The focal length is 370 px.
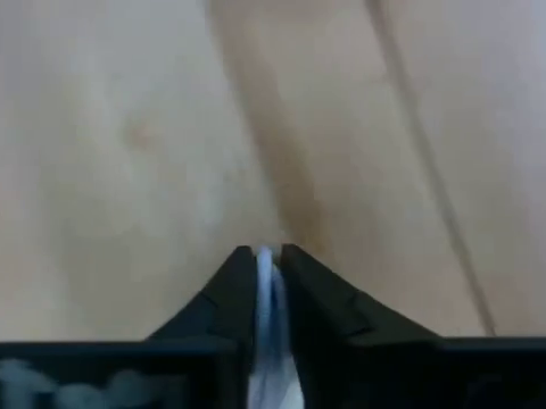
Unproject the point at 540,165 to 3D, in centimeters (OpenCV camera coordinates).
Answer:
(6.9, -1.0, 10.2)

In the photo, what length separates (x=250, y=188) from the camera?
0.351 ft

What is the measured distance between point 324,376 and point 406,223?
4.8 centimetres

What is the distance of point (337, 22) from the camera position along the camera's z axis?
103 mm

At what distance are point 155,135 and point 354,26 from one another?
6.4 cm

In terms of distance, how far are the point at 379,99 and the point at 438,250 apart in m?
0.044

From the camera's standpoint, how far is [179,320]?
0.063 metres

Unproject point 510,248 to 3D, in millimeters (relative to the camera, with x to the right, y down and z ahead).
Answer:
(62, 12, 103)

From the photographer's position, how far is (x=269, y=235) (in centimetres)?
10.7

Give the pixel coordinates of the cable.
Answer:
(265, 307)

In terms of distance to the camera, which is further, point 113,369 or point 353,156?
point 353,156

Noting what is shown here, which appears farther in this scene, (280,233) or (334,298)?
(280,233)

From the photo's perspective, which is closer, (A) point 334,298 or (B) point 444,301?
(A) point 334,298

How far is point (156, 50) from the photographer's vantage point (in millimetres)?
107

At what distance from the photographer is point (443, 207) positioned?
4.09 inches

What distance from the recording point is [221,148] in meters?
0.107

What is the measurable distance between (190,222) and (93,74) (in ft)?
0.180

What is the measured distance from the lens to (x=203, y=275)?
0.109 m
